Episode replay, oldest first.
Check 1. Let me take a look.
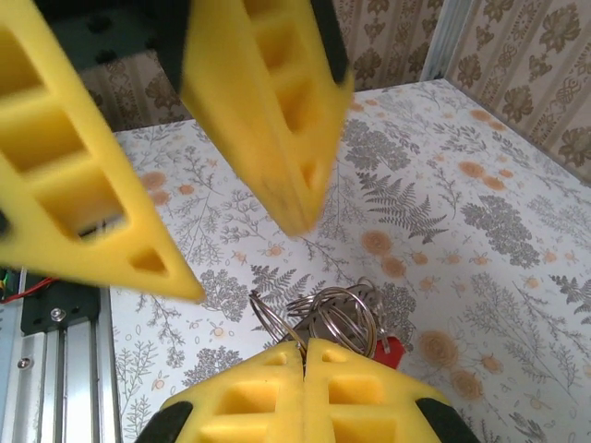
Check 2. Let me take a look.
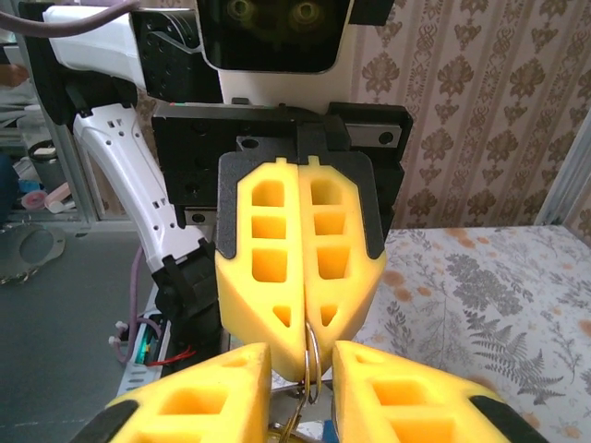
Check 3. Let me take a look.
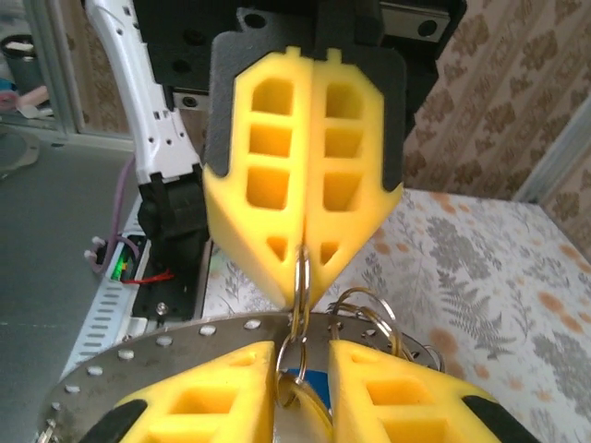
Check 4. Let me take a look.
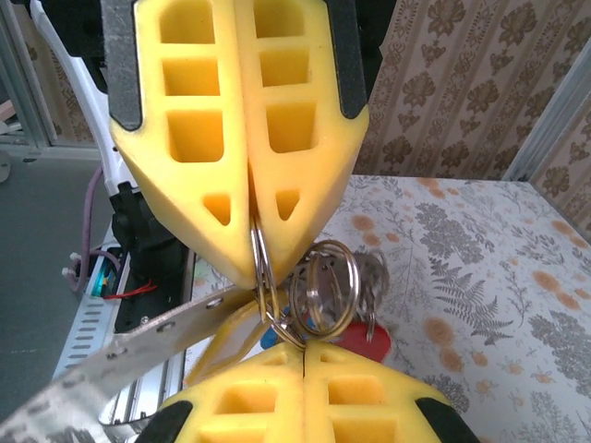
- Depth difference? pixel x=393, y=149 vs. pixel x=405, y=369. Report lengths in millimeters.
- 359 millimeters
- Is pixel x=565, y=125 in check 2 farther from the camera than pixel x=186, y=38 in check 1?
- yes
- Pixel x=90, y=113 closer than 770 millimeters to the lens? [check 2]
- yes
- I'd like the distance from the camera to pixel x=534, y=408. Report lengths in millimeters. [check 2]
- 437 millimeters
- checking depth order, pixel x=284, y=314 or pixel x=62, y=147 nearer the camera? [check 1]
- pixel x=62, y=147
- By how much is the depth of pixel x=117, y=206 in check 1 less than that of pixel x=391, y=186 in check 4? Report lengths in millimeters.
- 640 millimeters
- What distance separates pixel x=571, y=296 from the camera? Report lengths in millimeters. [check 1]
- 427 millimeters
